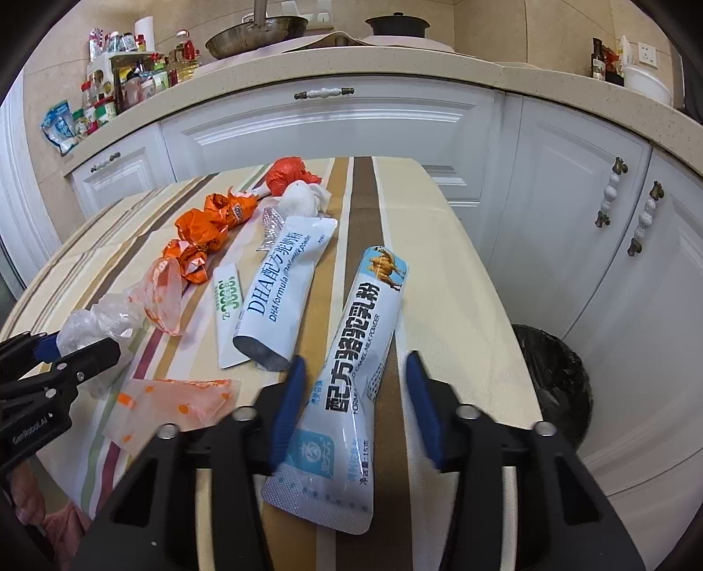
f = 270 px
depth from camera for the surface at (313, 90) The depth is 42.0 cm.
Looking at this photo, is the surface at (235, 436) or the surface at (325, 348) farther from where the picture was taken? The surface at (325, 348) is deeper.
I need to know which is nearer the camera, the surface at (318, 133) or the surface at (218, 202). The surface at (218, 202) is closer to the camera.
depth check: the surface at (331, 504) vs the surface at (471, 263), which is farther Looks like the surface at (471, 263).
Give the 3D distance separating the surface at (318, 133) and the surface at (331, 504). approx 59.3 cm
